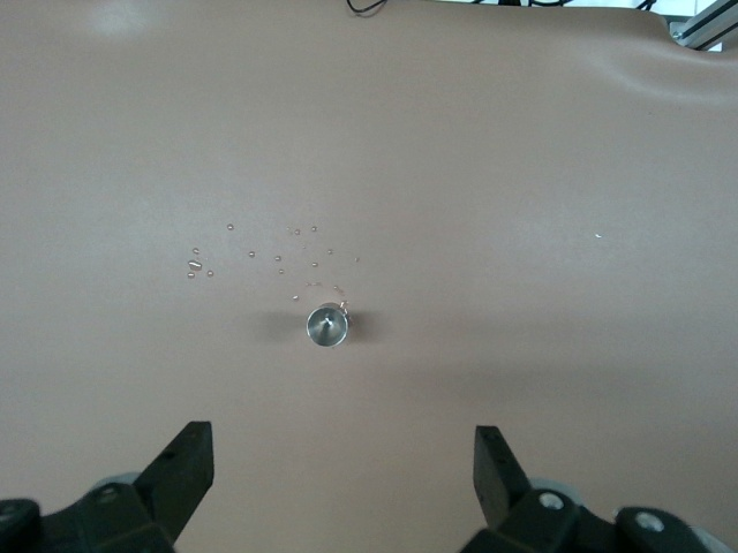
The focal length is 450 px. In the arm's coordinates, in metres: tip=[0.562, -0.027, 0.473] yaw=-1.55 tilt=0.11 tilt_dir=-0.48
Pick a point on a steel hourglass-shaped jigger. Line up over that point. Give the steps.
Steel hourglass-shaped jigger: pixel (325, 325)
Going straight down, the gripper lands at: (348, 329)
Gap right in the image: about -0.027 m
Gap up in the image: about 0.015 m
Image right, in the arm's axes = (cos(yaw), sin(yaw)) = (cos(-1.55), sin(-1.55)) = (0.021, -1.000)
Image up, in the arm's axes = (-sin(yaw), cos(yaw)) = (1.000, 0.021)
Move = gap right * image right + gap up * image up = -0.027 * (0.021, -1.000) + 0.015 * (1.000, 0.021) = (0.014, 0.027) m
New position = tip + move = (0.562, -0.027) + (0.014, 0.027) = (0.576, 0.000) m
Length of the move = sqrt(0.014^2 + 0.027^2) = 0.030 m
Already lined up (within 0.02 m)? 0.030 >= 0.02, so no
